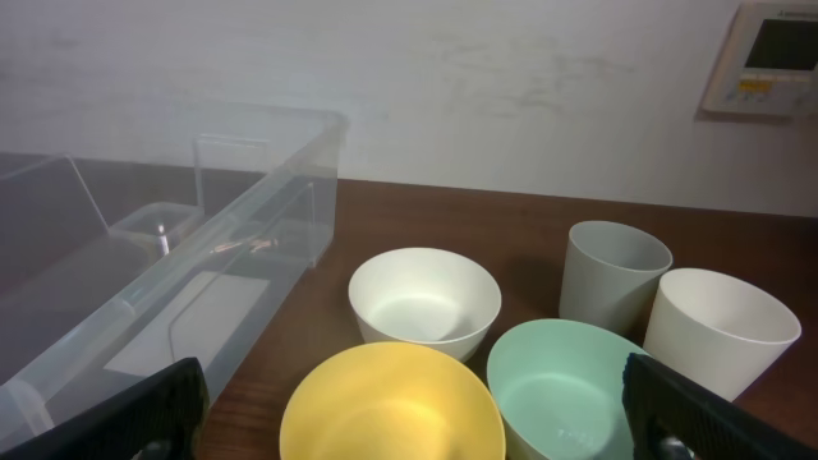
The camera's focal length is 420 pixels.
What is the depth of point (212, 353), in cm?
25.5
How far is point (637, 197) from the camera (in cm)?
59.9
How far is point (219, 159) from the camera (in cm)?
47.3
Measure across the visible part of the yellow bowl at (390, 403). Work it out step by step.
Actual size ≈ 11.6 cm
Edge pixels: (289, 401), (492, 401)
Apparent size = 492 - 289 = 203 px
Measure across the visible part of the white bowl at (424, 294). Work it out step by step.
Actual size ≈ 11.7 cm
Edge pixels: (349, 285), (497, 314)
Apparent size = sqrt((497 - 349)^2 + (314 - 285)^2) = 151 px
